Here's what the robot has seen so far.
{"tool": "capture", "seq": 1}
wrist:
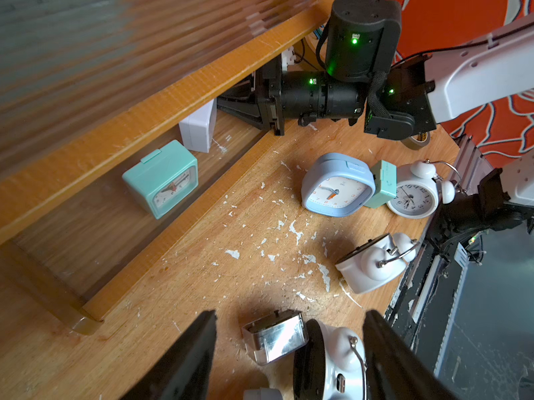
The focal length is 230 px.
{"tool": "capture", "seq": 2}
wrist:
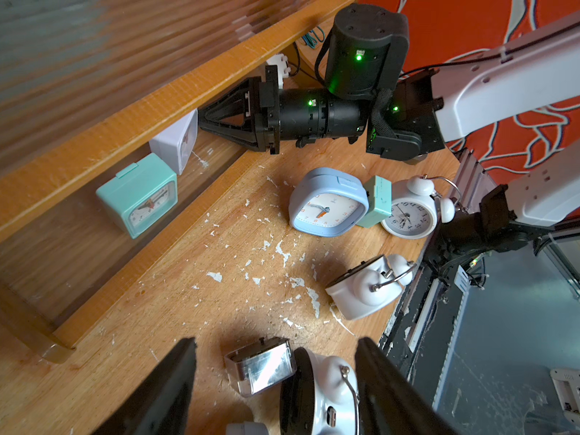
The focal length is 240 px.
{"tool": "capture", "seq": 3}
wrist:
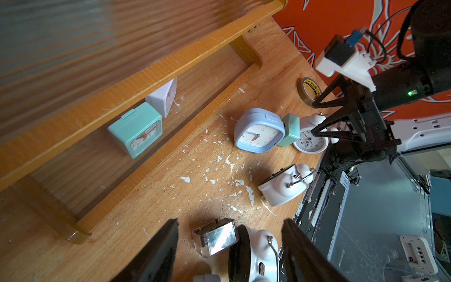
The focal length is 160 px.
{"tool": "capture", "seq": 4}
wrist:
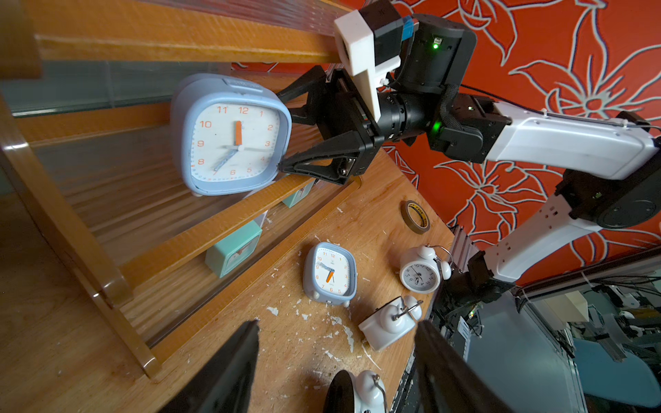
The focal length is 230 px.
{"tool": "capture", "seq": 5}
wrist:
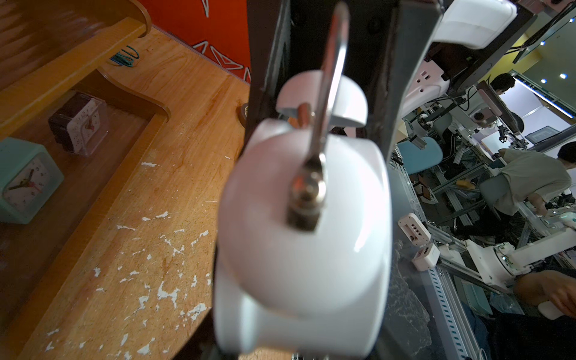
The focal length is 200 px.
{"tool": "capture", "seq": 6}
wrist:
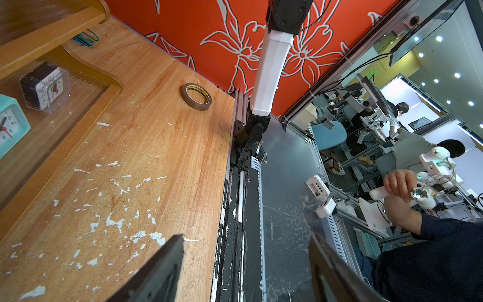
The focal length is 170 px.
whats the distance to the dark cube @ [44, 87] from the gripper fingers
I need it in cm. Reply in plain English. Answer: Distance is 36.9 cm.
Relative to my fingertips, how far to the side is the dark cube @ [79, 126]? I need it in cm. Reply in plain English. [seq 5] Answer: I'd say 25.9 cm left.
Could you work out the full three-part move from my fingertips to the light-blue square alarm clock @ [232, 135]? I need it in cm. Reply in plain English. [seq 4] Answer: The move is 8.5 cm left, 4.6 cm up and 13.3 cm forward.
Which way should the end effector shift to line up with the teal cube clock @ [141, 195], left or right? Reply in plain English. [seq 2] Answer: Easy: left.
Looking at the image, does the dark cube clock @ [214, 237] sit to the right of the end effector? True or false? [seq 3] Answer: false
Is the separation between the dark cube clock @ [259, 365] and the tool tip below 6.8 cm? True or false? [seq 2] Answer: false
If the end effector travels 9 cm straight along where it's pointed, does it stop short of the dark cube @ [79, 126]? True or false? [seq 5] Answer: true
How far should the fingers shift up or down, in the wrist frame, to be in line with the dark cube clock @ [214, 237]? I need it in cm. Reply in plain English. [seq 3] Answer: Around 13.2 cm down, I think.
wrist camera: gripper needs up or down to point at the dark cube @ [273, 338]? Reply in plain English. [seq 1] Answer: It's down.
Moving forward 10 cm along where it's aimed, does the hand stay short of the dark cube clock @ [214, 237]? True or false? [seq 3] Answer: false
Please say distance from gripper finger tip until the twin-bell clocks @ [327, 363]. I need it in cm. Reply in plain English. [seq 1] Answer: The twin-bell clocks @ [327, 363] is 15.4 cm away.
